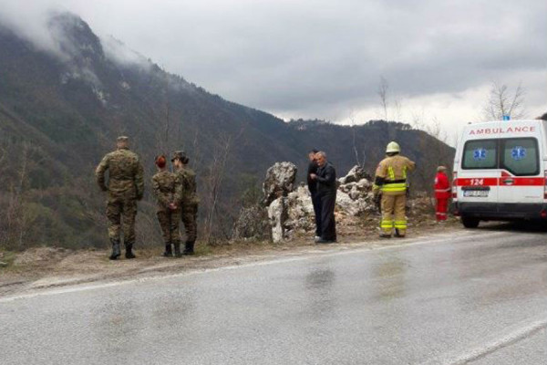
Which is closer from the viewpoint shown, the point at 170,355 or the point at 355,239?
the point at 170,355

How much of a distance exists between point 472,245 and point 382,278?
3612mm

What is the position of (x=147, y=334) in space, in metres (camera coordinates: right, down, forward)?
(-0.98, 1.18, 4.42)

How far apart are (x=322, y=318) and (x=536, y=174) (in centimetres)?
805

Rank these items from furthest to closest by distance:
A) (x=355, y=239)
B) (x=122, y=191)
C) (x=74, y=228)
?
(x=74, y=228)
(x=355, y=239)
(x=122, y=191)

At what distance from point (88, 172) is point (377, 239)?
27.1m

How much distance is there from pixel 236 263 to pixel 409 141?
60.5ft

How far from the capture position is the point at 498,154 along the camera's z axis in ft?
38.7

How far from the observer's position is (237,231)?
1686cm

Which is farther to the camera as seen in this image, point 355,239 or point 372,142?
point 372,142

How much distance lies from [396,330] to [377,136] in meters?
25.3

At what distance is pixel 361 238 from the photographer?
36.6 ft

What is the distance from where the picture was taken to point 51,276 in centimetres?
676

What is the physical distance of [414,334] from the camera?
4426 millimetres

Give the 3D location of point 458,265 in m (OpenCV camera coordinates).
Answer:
(2.46, 1.10, 7.59)

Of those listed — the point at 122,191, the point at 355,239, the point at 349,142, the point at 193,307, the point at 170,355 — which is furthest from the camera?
the point at 349,142

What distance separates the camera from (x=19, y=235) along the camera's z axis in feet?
50.6

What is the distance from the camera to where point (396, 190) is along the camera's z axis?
35.4 feet

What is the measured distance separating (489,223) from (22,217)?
1945 centimetres

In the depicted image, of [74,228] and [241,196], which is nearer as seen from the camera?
[241,196]

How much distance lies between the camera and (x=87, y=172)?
1438 inches

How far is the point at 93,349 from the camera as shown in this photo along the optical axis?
4.09 meters

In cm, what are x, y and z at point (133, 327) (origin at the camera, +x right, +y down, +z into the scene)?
(-113, 117, 462)
